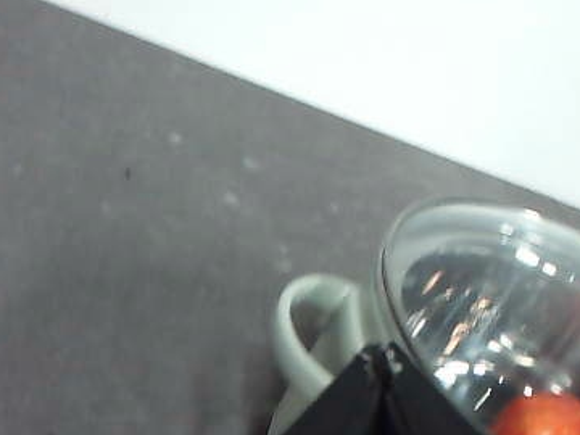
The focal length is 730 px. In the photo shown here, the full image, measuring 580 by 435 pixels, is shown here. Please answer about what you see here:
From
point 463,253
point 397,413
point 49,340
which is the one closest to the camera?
point 397,413

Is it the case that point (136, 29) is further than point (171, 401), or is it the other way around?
point (136, 29)

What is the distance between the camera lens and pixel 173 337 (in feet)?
1.39

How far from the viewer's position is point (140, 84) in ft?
2.27

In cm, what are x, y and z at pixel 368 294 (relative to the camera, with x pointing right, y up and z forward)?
(3.0, -3.0, 28.5)

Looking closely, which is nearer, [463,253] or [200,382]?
[463,253]

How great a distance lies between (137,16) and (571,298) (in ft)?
1.84

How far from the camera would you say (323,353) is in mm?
292

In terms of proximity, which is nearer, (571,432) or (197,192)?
(571,432)

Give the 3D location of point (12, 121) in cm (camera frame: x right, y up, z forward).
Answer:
(-19.5, 6.8, 55.1)

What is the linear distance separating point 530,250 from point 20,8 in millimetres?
552

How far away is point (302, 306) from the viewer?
0.950 feet

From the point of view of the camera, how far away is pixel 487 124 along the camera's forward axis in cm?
86.5

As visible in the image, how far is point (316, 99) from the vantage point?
0.84 m

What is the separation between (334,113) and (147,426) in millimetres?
540

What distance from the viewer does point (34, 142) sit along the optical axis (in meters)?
0.54

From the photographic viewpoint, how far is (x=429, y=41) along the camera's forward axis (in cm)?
80.5

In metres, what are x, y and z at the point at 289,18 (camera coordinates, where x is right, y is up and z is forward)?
(0.000, 0.213, 0.788)

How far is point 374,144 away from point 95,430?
52.5cm

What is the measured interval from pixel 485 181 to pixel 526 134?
0.08m

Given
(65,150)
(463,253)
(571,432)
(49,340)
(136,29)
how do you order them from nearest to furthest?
(571,432), (463,253), (49,340), (65,150), (136,29)

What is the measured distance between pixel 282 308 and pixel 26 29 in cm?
52.1

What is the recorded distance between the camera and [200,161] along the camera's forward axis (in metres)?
0.61
